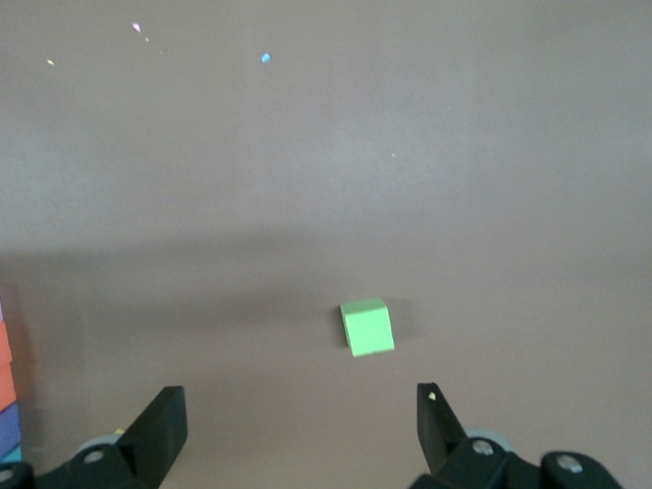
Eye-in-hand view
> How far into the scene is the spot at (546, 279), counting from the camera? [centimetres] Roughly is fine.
60 cm
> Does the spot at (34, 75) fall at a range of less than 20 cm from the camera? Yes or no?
no
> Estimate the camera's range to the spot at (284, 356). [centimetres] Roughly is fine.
60 cm
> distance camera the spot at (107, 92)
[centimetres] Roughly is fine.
53 cm
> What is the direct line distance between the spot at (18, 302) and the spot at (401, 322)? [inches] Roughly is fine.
22 in
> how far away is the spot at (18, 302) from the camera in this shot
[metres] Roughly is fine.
0.57 m
